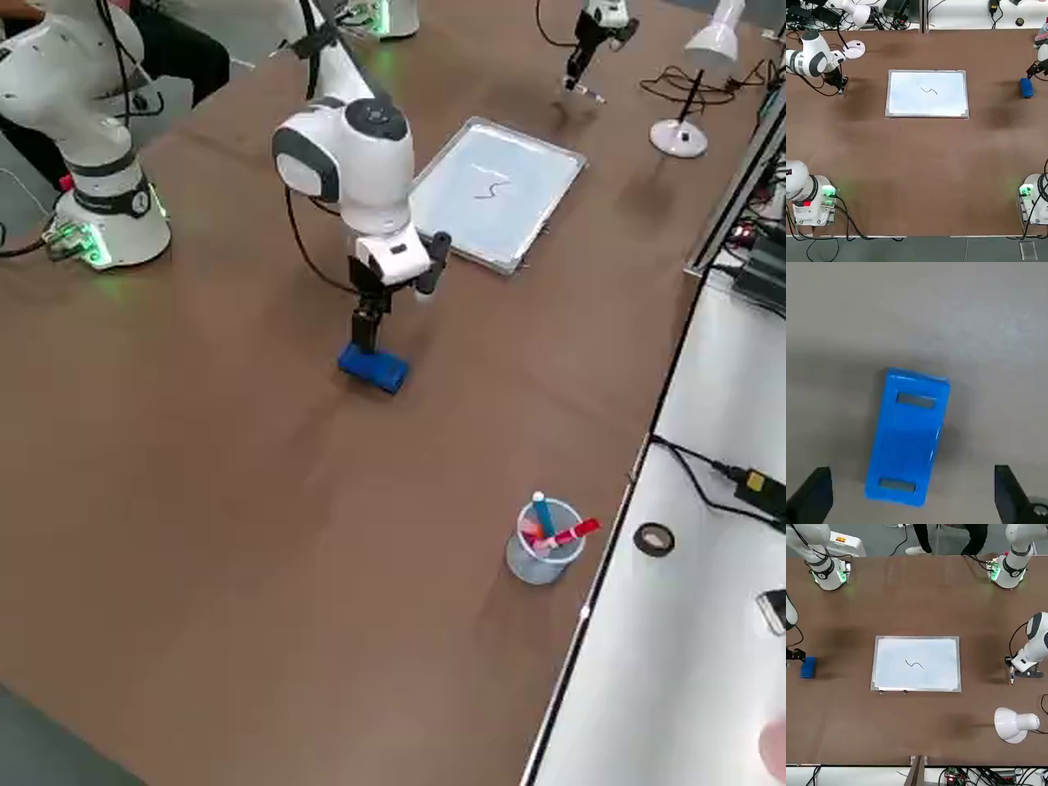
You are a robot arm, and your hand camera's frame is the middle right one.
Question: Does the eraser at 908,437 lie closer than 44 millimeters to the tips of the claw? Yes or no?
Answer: no

